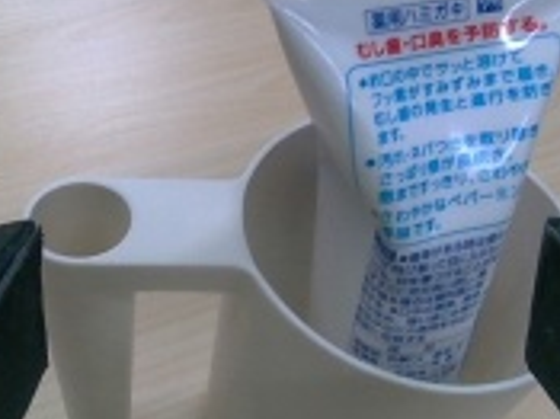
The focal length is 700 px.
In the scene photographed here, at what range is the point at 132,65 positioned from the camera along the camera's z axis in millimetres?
325

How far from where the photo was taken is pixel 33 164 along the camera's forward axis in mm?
272

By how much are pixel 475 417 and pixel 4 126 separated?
227 mm

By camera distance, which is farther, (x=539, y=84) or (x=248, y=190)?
(x=248, y=190)

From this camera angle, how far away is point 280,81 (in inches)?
13.26

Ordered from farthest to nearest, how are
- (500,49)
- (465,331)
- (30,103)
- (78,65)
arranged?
(78,65) > (30,103) > (465,331) > (500,49)

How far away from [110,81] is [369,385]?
23.2 centimetres

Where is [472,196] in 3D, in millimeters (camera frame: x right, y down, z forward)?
(34, -2, 127)

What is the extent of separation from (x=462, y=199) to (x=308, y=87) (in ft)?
0.113

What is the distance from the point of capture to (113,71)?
0.320m

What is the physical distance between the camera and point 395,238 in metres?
0.123

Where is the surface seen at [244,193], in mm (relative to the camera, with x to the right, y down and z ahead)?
(-8, -3, 145)

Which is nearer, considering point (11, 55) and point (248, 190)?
point (248, 190)

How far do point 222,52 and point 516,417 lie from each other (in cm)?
21.1

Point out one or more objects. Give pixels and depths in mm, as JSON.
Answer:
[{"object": "cup", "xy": [344, 395], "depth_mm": 129}, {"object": "tube", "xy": [430, 135], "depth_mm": 123}]

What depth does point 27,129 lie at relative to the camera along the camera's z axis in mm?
285

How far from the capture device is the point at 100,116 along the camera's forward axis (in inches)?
11.72

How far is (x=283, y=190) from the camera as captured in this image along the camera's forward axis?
164mm
